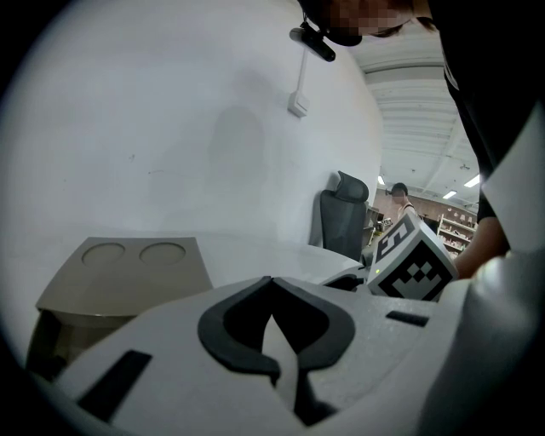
Does the camera see the surface at <288, 186> from a shorter distance than the surface at <204, 174>? Return a boolean. false
Looking at this photo, what's the depth of the surface at <283, 111> (inches)? Just the number. 17.9
The surface at <193, 117> is less than 20 inches from camera, true? Return a boolean. true
From the camera's point of view, which is nearer: the surface at <353, 165> or the surface at <220, 107>? surface at <220, 107>
Distance, the surface at <283, 111> to the surface at <220, 107> (inches)? Just the number. 10.7
Could you check if the surface at <288, 216> is closer to the camera than 40 inches? Return a boolean. true
